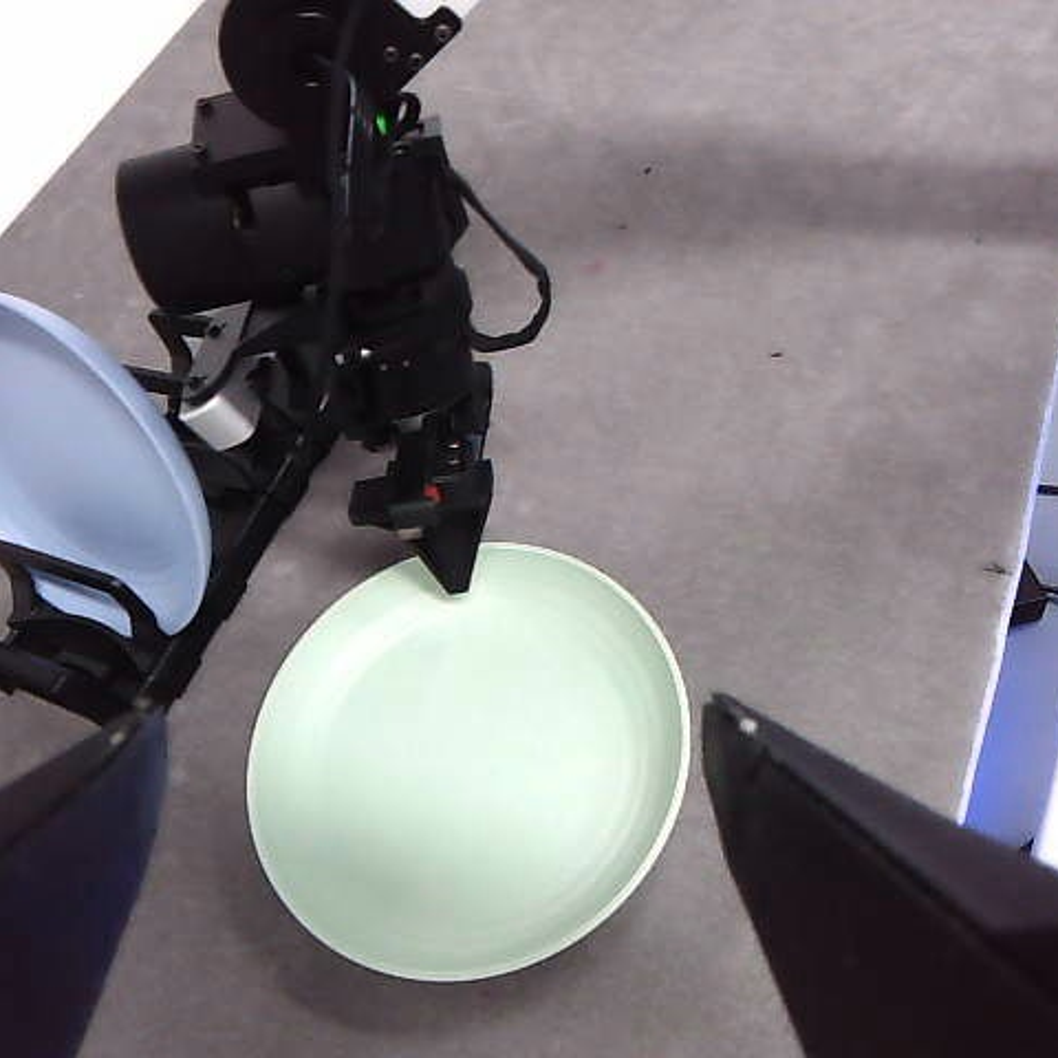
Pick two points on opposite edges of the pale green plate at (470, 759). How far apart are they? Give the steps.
True span ≈ 18.7 cm
Edges: (431, 578), (510, 970)
Apparent span = √((510 - 431)² + (970 - 578)²) = 400 px
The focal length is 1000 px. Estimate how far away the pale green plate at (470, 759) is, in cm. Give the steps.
Distance = focal length × true span / apparent span = 1000 × 18.7 / 400 = 46.8 cm
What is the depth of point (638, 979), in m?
0.39
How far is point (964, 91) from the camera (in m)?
0.60
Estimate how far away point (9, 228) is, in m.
0.85
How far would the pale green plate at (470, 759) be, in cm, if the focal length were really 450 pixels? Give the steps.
Distance = focal length × true span / apparent span = 450 × 18.7 / 400 = 21.0 cm
